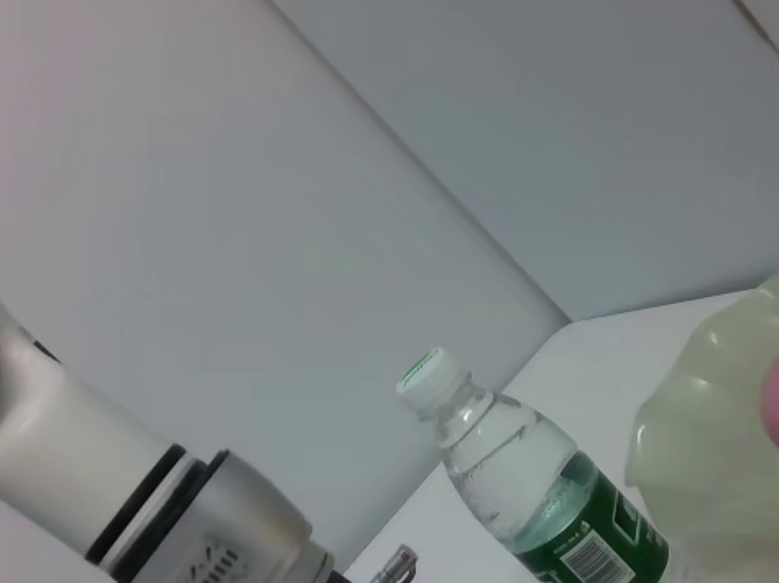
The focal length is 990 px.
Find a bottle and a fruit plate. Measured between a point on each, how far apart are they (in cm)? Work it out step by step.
Bottle: pixel (534, 491), depth ≈ 45.6 cm
Fruit plate: pixel (710, 475), depth ≈ 52.0 cm
Difference across the image ≈ 9.8 cm
Depth difference = 52.0 - 45.6 = 6.4 cm
Total distance = √(difference across the image² + depth difference²) = √(9.8² + 6.4²) = 11.7 cm
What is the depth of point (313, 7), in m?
0.85
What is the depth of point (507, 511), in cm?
45.9
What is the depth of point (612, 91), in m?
0.68
